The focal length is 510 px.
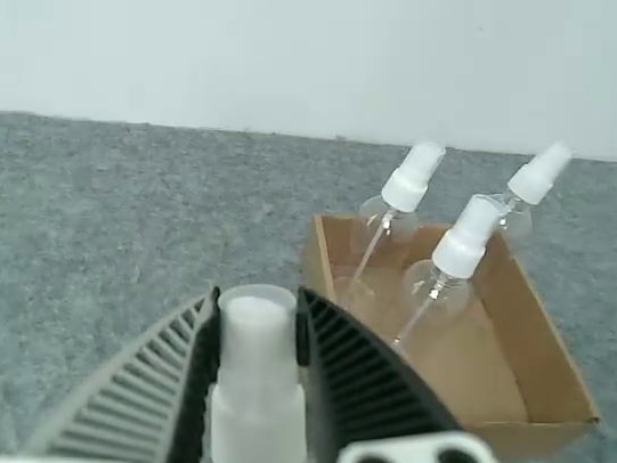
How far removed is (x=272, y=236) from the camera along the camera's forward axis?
38.7cm

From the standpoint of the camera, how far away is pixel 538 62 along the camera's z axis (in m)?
0.51

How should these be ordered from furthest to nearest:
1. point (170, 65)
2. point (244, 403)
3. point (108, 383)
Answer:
point (170, 65), point (244, 403), point (108, 383)

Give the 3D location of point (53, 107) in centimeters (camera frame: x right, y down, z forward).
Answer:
(-23.4, -11.3, 46.3)

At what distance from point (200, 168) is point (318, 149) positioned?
11.5 centimetres

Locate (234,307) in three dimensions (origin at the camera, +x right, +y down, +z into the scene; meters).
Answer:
(-0.018, 0.018, 0.123)

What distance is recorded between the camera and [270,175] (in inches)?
17.04

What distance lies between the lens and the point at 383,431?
0.08 metres

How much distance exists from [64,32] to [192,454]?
0.42 meters

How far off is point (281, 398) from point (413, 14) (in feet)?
1.36

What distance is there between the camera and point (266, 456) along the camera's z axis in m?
0.14

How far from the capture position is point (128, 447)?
7.9 cm

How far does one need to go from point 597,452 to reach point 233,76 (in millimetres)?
397

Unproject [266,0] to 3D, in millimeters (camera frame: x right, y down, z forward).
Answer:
(-35, -191, 422)

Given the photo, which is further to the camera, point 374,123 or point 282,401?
point 374,123

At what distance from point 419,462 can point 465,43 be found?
480mm

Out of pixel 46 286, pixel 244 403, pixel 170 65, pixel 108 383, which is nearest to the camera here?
pixel 108 383

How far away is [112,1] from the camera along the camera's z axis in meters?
0.40

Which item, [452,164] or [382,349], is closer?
[382,349]

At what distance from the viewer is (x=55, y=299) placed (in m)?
0.31

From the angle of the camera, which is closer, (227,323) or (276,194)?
(227,323)

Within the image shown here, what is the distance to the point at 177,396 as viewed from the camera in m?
0.09

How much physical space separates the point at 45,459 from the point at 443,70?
49.6 centimetres
